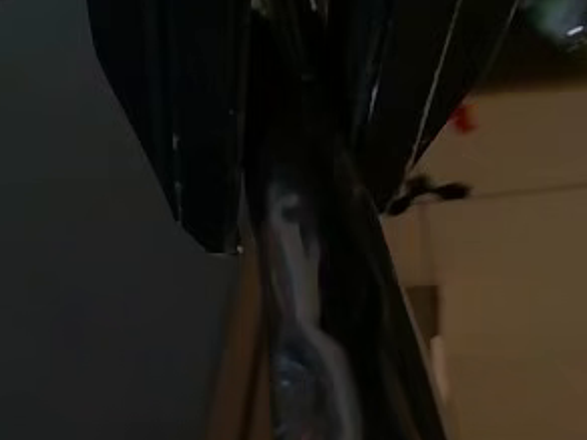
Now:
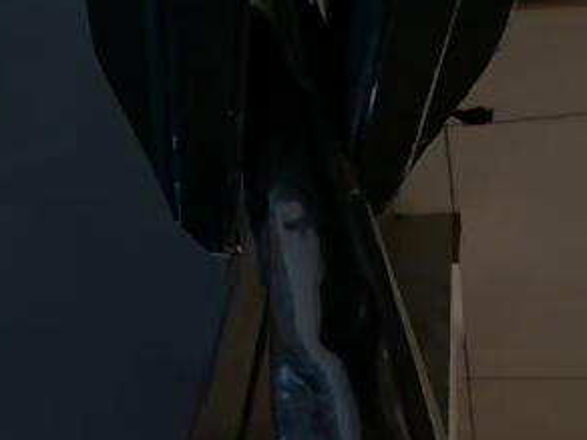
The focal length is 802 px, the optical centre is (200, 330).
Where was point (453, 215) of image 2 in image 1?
[432, 289]
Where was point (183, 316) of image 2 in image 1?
[163, 426]
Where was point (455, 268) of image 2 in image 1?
[436, 341]
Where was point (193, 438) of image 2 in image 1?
out of view
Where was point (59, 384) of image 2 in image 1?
out of view
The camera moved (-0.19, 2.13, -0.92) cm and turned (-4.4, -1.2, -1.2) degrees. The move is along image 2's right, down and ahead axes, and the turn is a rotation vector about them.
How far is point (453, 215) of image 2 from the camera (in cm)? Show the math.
In image 1: (432, 289)
Lens distortion: small
Corrected for the turn = (432, 289) rotated by (4.4, 1.2, 1.2) degrees = (453, 232)
Shift in y = 232 - 215 = 17 px
Pixels from centre = 232 - 330 = -98 px
Depth = (focal length × move down - pixels from centre × move ahead) / shift = (802 × 2.13 - (-98) × (-0.92)) / 17 = (1708.26 - 90.16) / 17 = 1618.1 / 17 = 95.2 cm
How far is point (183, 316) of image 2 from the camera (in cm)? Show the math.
In image 1: (163, 426)
Lens distortion: small
Corrected for the turn = (163, 426) rotated by (4.4, 1.2, 1.2) degrees = (179, 363)
Shift in y = 363 - 316 = 47 px
Pixels from centre = 363 - 330 = 33 px
Depth = (focal length × move down - pixels from centre × move ahead) / shift = (802 × 2.13 - 33 × (-0.92)) / 47 = (1708.26 - (-30.36)) / 47 = 1738.62 / 47 = 37.0 cm
